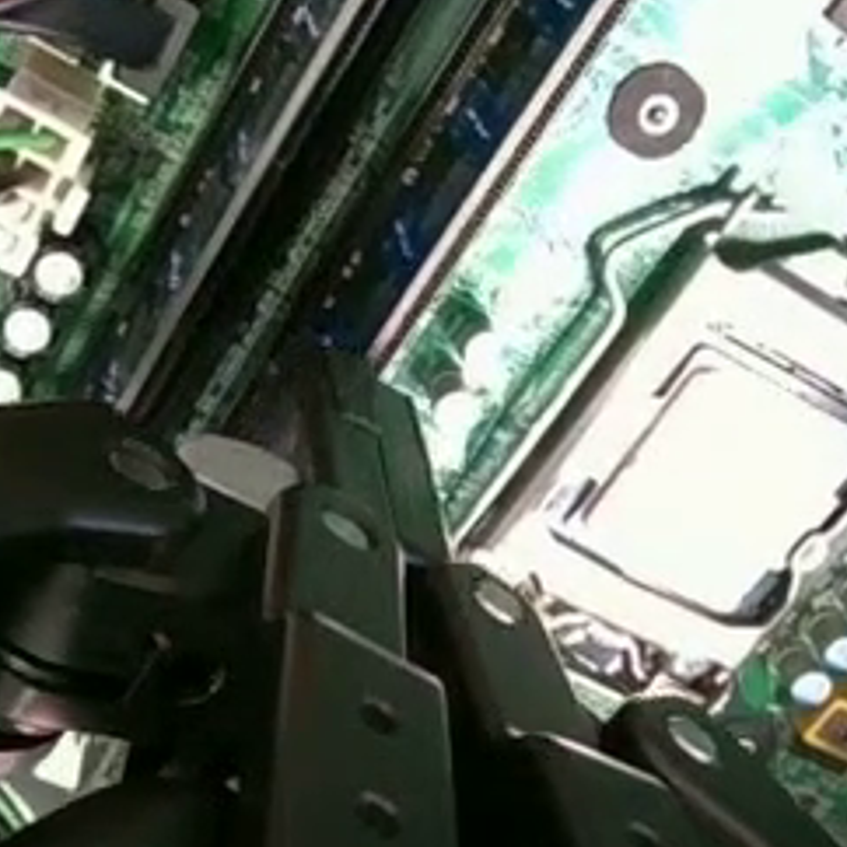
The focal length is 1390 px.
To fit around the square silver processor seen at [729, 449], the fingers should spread 0.054 metres.
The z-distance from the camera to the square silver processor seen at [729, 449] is 0.189 metres.
